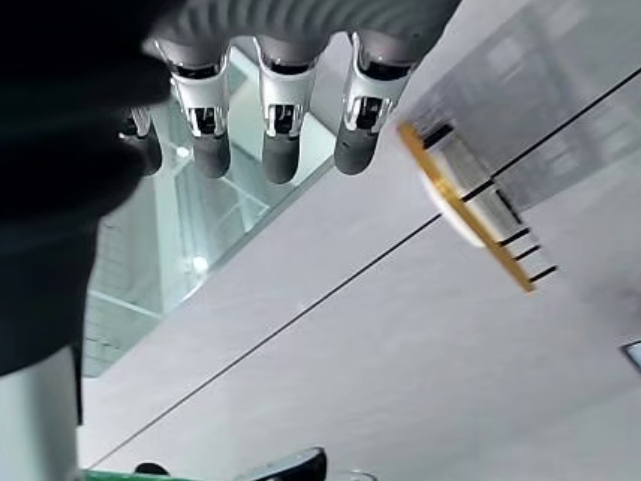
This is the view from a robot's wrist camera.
[INFO] the point at column 640, row 32/the point at column 45, row 138 farther from lens: the point at column 640, row 32
[INFO] the point at column 78, row 249/the point at column 271, row 83 farther from lens: the point at column 271, row 83
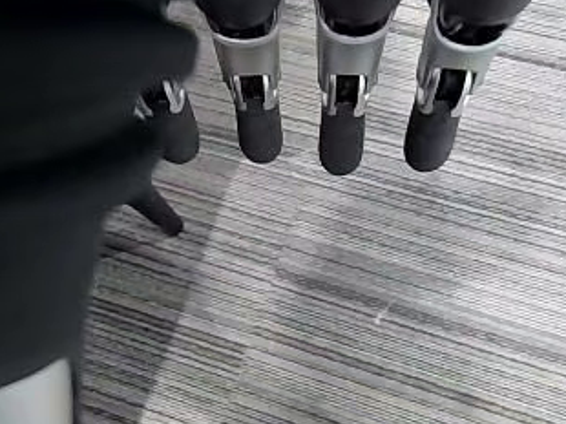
[INFO] the point at column 322, row 207/the point at column 260, row 130 farther from lens: the point at column 322, row 207
[INFO] the point at column 329, row 194/the point at column 557, row 346 farther from lens: the point at column 329, row 194
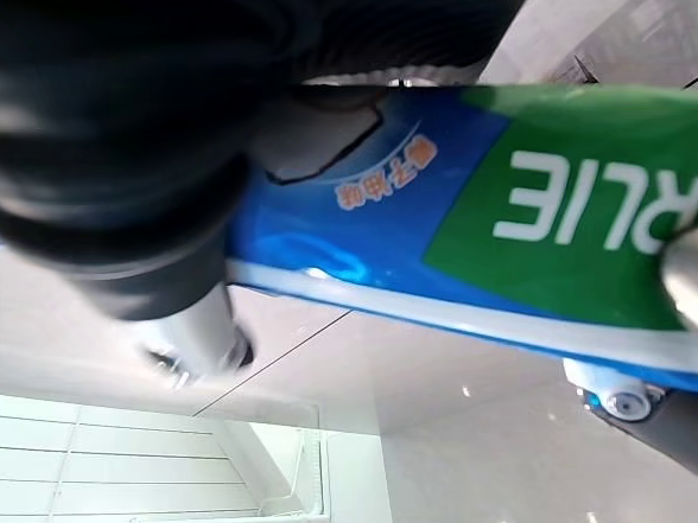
[INFO] the point at column 651, row 56/the point at column 511, row 221 farther from lens: the point at column 651, row 56
[INFO] the point at column 11, row 244/the point at column 519, row 189 farther from lens: the point at column 519, row 189
